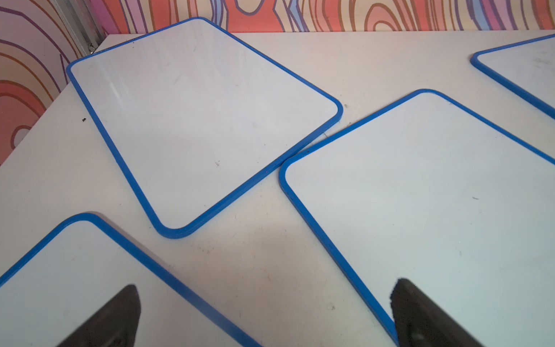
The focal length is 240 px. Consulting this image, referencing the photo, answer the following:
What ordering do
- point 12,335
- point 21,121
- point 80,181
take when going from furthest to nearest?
point 21,121
point 80,181
point 12,335

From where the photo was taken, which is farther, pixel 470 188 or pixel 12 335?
pixel 470 188

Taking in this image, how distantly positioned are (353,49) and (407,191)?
21.5cm

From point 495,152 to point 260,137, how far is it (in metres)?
0.212

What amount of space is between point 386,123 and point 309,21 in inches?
9.52

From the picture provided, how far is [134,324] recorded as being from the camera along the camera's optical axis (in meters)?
0.090

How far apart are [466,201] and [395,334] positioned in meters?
0.117

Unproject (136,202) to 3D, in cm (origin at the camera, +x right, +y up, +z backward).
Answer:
(-11.6, -2.2, -18.8)

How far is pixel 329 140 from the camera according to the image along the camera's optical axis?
0.233 m

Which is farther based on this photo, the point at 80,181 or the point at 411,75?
the point at 411,75

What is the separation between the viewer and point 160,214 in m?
0.183

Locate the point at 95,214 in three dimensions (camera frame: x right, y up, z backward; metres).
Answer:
(-0.145, -0.030, -0.181)

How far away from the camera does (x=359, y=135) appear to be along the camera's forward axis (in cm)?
23.9

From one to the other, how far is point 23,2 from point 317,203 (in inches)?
16.71

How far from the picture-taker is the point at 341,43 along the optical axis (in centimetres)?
34.5

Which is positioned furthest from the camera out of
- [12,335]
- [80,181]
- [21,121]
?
[21,121]

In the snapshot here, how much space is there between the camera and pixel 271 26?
39.4 cm

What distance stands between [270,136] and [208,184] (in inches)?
2.92

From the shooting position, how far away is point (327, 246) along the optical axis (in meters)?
0.177

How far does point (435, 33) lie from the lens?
371mm

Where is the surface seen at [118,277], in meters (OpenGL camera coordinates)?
(-0.108, -0.066, -0.157)

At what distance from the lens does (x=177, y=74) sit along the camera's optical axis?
0.285 m

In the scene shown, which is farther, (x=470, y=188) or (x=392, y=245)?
(x=470, y=188)
